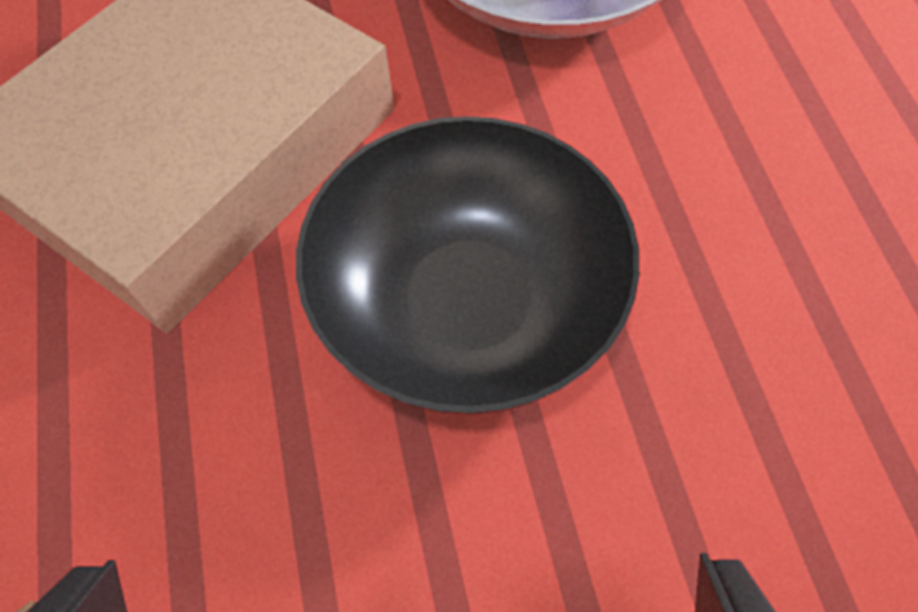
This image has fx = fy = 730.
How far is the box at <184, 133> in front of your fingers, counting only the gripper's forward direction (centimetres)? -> 30.0
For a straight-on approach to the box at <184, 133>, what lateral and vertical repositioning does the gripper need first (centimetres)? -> 15.0 left, 4.9 up
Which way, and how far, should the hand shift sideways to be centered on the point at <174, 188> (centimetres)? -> 14.8 left
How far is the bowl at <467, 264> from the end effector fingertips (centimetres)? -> 30.5
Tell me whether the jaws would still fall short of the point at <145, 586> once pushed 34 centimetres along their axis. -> No.
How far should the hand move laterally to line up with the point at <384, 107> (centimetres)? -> 5.7 left
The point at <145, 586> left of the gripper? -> Yes.
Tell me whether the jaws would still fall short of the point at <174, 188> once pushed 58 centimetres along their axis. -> No.
